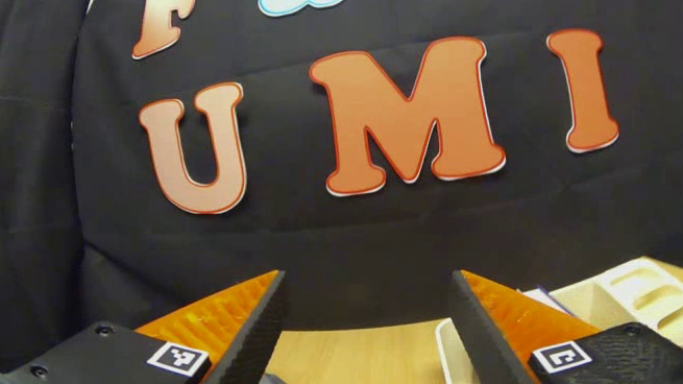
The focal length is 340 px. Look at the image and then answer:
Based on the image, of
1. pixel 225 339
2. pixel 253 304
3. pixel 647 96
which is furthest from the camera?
pixel 647 96

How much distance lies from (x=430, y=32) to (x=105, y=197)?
1003 mm

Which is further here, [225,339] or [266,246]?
[266,246]

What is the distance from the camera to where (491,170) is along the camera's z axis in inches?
25.25

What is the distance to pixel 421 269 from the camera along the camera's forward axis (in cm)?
72.2

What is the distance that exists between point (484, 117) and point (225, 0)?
690mm

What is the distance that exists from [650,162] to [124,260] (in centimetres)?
149.5

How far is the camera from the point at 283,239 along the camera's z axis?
29.31 inches

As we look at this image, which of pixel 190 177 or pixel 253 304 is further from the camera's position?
pixel 190 177

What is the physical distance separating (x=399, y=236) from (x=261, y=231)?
30.9 cm

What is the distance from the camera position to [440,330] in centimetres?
42.6

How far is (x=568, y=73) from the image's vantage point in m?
0.568

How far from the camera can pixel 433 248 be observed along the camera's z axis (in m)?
0.705

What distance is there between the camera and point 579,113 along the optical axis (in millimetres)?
585

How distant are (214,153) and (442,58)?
21.88 inches

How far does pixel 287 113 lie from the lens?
2.217 feet

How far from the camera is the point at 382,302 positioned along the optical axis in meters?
0.756

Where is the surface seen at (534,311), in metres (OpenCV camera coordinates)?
(0.068, 0.054, 0.101)

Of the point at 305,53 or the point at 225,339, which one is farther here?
the point at 305,53

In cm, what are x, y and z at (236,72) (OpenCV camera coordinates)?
(-24.4, -29.6, 68.3)

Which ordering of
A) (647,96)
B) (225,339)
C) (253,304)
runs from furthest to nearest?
(647,96) > (253,304) > (225,339)

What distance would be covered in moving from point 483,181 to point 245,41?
635mm

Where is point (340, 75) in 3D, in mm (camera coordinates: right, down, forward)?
(-4, -266, 637)
